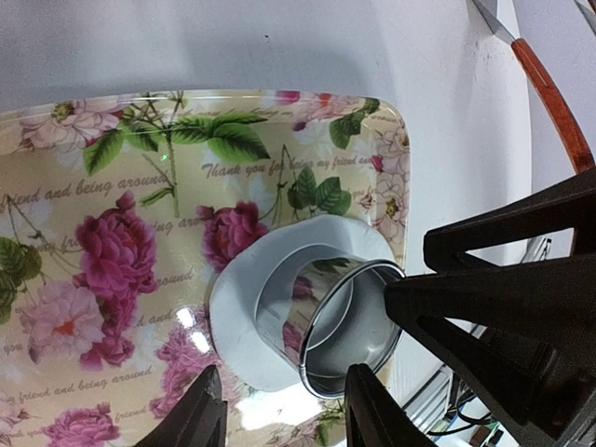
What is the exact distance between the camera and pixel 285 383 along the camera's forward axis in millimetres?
154

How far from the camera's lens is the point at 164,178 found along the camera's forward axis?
10.8cm

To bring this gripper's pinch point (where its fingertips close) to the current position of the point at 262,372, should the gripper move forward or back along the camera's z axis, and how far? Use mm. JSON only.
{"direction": "forward", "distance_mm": 49}

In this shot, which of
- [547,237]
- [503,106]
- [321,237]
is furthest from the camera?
[547,237]

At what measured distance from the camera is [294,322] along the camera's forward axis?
0.375 ft

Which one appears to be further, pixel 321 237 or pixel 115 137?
pixel 321 237

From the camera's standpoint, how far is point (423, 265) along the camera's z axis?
21.7cm

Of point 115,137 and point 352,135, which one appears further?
point 352,135

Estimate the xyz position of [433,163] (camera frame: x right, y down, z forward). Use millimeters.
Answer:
(98, -37, 201)

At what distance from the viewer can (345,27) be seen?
139mm

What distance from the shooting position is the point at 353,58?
0.480 ft

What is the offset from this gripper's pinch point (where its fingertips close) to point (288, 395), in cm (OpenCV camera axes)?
(-0.1, 5.0, 7.0)

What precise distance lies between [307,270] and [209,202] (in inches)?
1.90

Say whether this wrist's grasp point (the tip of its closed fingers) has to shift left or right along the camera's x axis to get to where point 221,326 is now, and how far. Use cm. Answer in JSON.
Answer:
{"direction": "left", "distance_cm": 2.9}

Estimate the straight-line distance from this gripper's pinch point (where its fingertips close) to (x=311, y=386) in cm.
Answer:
2.2

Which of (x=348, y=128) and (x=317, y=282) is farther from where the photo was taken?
(x=348, y=128)

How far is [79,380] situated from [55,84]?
0.113 m

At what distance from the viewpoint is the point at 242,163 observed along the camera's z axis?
0.407 ft

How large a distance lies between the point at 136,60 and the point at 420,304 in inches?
4.97

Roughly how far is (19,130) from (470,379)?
16.3cm

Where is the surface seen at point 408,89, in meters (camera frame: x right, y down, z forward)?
(0.072, -0.078, 0.173)

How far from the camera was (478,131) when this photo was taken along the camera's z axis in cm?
23.3

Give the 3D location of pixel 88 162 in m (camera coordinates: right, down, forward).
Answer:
(-0.068, -0.019, 0.092)

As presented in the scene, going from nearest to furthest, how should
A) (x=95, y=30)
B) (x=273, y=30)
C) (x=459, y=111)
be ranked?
(x=95, y=30) → (x=273, y=30) → (x=459, y=111)

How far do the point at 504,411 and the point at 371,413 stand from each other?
1.77 inches

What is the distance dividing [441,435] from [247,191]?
0.413m

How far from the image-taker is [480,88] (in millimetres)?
227
